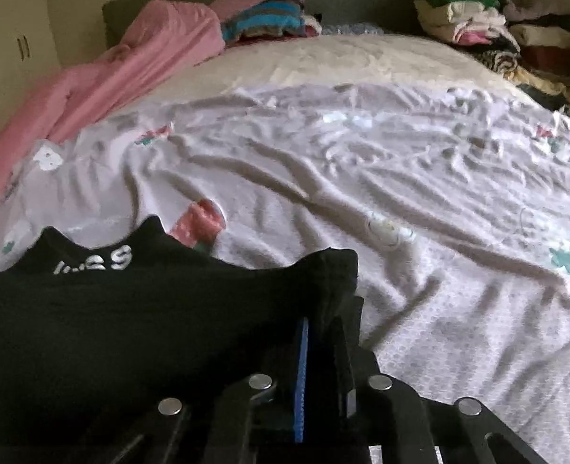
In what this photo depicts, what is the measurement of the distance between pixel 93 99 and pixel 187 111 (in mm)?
467

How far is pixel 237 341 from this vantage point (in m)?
0.13

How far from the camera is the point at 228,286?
0.483ft

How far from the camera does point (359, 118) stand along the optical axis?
32.4 cm

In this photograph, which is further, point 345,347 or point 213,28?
point 213,28

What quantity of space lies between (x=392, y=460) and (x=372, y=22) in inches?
73.52

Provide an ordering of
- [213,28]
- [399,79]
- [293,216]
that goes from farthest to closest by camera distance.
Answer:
[213,28], [399,79], [293,216]

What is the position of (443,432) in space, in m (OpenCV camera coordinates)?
(0.041, 0.054, 0.056)

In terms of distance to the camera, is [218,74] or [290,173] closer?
[290,173]

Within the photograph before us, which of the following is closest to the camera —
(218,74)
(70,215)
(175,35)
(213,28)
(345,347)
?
(345,347)

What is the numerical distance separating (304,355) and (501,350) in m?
0.11

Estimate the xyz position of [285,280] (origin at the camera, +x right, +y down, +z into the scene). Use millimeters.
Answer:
(0, 24, 141)

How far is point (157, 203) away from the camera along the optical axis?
0.793 feet

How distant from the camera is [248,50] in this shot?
1026mm

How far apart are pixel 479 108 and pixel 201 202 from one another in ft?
1.29

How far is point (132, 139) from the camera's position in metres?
0.39

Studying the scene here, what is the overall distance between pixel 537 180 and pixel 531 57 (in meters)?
1.34

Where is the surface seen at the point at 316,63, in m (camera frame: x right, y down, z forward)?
(0.072, -0.452, 0.686)

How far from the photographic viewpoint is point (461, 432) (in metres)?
0.05

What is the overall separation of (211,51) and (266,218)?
113.5 centimetres

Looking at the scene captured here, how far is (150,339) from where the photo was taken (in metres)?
0.13

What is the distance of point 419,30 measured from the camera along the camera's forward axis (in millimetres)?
1291
